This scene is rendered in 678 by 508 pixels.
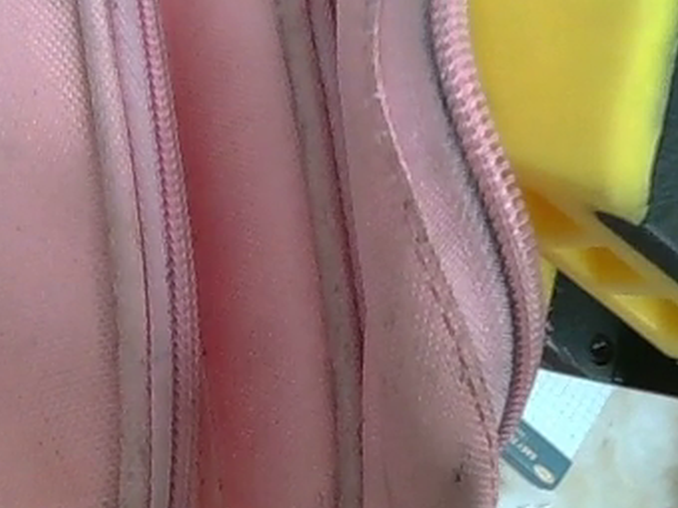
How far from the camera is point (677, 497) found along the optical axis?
0.378 metres

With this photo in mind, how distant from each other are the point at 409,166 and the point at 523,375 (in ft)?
0.086

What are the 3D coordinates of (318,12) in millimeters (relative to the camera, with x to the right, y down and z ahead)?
(-3, -32, 105)

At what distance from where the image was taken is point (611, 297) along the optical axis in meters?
0.106

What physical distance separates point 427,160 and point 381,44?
0.045ft

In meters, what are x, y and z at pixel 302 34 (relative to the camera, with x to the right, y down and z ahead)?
(-0.005, -0.029, 0.105)

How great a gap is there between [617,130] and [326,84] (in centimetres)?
3.8

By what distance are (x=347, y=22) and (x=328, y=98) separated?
0.044ft

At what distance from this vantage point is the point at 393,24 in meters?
0.086

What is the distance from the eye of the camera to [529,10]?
0.292 feet

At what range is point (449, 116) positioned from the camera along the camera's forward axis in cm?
8.4

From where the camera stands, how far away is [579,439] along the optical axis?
0.370 metres

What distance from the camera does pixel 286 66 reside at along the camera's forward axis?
10.5 centimetres

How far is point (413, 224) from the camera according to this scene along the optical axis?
0.085 meters

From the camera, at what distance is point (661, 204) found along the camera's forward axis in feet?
0.268

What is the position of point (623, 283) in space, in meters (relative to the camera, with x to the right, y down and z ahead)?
(0.036, 0.004, 0.100)

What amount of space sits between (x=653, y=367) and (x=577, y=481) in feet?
0.799
